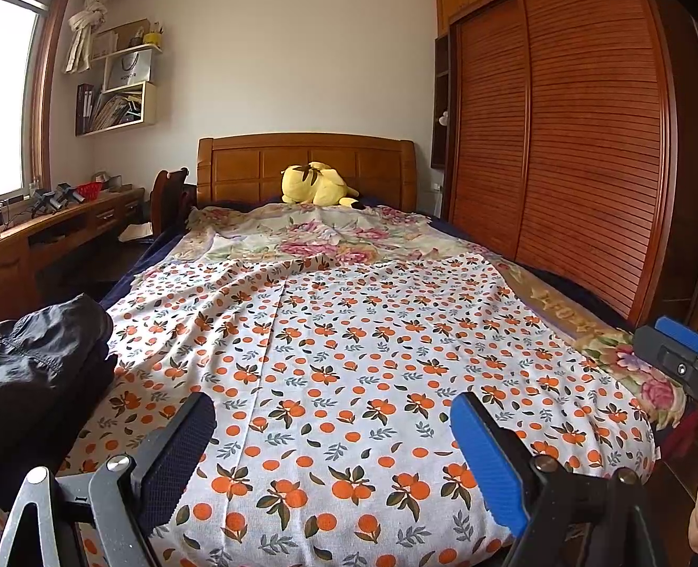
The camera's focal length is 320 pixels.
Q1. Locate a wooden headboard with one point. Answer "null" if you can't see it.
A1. (308, 147)

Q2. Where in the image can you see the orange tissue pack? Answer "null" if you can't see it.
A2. null

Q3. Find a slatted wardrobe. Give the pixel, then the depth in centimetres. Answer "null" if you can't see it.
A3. (577, 142), 85 centimeters

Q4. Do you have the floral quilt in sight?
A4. Yes.

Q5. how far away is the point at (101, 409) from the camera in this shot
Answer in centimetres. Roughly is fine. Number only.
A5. 36

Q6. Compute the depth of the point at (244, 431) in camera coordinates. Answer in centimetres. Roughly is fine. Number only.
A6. 37

